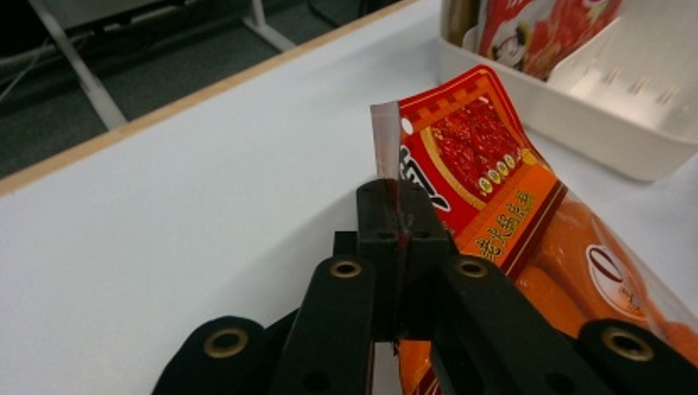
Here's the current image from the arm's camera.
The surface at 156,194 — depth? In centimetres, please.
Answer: 29.1
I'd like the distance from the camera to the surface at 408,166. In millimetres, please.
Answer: 151
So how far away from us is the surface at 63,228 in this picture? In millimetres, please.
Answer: 273
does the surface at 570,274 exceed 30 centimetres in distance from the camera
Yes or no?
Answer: no
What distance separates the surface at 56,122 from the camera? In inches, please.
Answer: 53.1
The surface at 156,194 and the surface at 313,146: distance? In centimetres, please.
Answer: 13.3
